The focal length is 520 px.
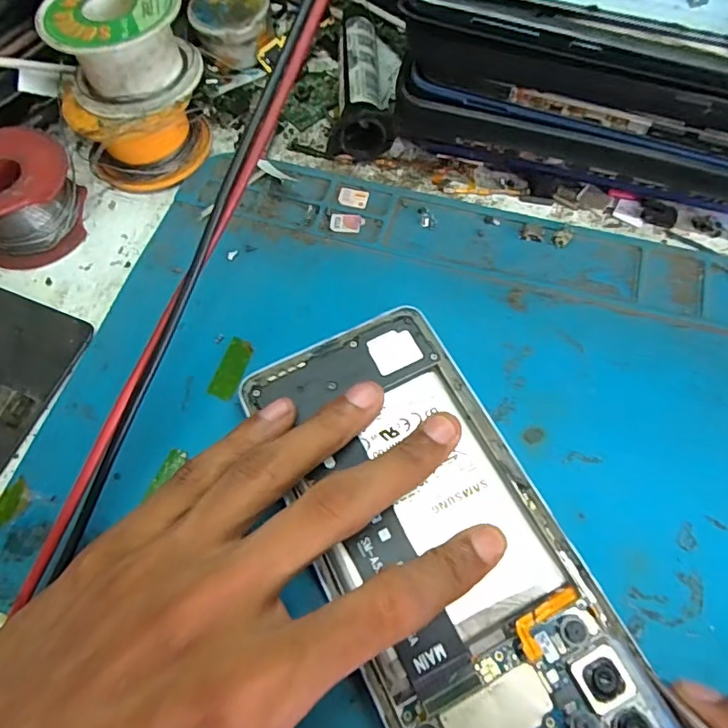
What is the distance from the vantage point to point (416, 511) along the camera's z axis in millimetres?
162

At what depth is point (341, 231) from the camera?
0.713 ft

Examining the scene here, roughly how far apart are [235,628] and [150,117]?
189mm

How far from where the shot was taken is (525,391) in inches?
7.37

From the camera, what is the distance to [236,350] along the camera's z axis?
0.20m

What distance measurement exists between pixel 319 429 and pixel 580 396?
0.10 metres

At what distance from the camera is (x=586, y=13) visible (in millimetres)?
162

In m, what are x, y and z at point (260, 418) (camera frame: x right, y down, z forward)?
(-0.033, 0.017, 0.166)

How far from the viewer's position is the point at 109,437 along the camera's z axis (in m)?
0.16

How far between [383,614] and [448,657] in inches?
1.45

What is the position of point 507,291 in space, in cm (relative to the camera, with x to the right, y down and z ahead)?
(5.6, -2.8, 20.4)

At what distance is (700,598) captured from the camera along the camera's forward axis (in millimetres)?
159

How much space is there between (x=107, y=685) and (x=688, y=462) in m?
0.18

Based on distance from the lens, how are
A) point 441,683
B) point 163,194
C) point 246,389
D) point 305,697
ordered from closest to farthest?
point 305,697, point 441,683, point 246,389, point 163,194

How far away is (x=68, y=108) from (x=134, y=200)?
0.04m

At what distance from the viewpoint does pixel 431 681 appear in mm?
144

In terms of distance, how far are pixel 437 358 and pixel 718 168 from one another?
119 mm

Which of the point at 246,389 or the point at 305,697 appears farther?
the point at 246,389

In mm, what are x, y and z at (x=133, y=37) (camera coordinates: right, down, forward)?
(-83, -118, 186)

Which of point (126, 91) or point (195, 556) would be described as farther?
point (126, 91)

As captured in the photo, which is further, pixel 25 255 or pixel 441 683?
pixel 25 255

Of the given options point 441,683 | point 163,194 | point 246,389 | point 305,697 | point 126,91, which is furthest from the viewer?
point 163,194

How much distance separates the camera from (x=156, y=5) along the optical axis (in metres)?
0.19
